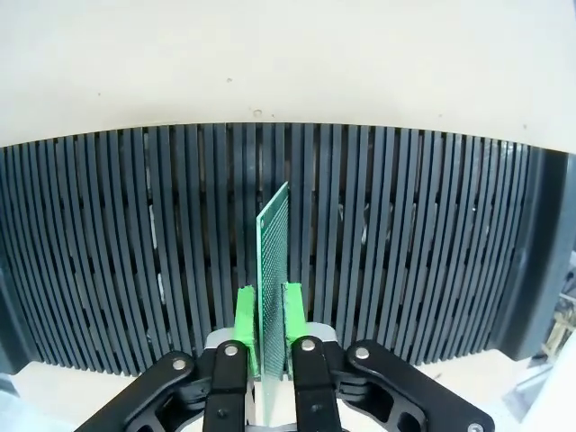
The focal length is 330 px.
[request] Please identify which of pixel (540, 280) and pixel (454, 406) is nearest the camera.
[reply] Pixel (454, 406).
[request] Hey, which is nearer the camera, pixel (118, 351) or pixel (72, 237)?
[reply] That would be pixel (72, 237).
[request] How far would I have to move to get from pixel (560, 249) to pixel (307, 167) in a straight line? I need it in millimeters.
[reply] Close to 205mm.
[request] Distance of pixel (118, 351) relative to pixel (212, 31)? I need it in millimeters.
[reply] Roughly 228mm.
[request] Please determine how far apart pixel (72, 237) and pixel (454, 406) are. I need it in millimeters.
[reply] 217mm
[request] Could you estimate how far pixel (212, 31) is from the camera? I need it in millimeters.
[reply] Close to 171mm.
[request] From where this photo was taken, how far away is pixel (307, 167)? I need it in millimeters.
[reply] The camera is 179mm from pixel (307, 167).
